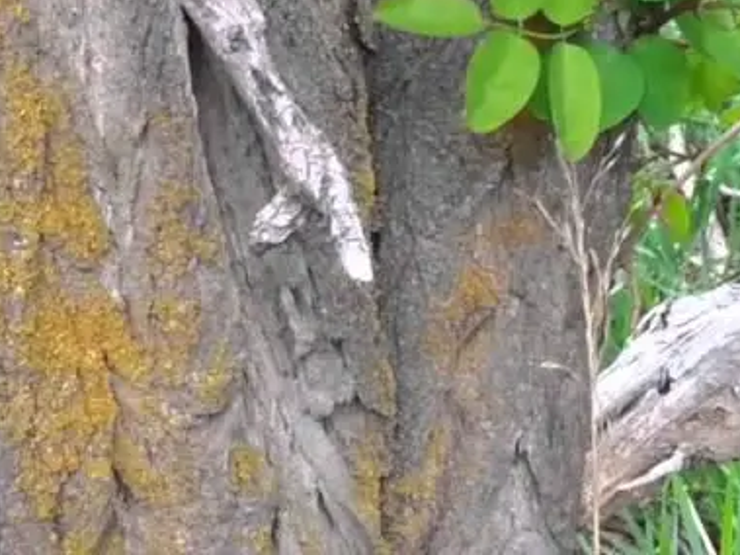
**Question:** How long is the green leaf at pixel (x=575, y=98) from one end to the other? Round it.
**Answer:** around 5 cm

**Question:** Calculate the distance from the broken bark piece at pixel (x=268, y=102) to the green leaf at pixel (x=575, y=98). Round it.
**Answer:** around 12 cm

